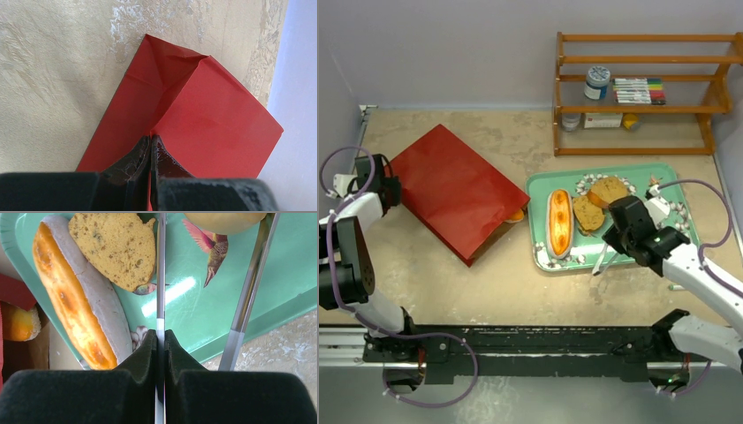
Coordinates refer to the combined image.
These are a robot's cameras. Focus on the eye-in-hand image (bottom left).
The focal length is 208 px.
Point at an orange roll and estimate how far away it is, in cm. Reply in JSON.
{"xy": [17, 323], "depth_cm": 28.2}
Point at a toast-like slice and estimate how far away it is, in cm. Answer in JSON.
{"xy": [116, 245], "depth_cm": 20.5}
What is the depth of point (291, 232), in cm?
16.6
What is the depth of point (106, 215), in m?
0.20
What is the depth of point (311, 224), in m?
0.16
